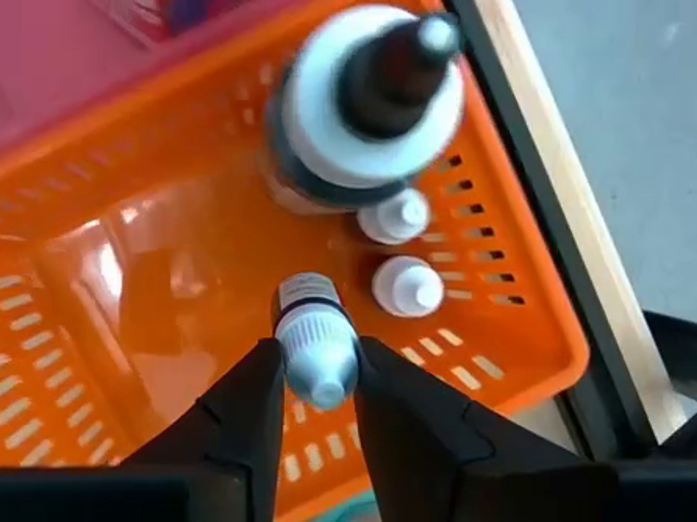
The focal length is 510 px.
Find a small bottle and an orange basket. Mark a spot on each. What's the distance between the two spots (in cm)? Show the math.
Small bottle: pixel (314, 332), depth ≈ 10.1 cm
Orange basket: pixel (80, 313), depth ≈ 17.6 cm
Difference in the image plane ≈ 7.6 cm
Depth difference = 17.6 − 10.1 = 7.5 cm
Total distance = √(difference in the image plane² + depth difference²) = √(7.6² + 7.5²) = 10.7 cm
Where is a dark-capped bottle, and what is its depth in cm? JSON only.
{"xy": [369, 86], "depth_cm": 7.2}
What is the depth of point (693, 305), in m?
1.05
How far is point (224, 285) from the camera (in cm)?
17.8
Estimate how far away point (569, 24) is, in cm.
99.0
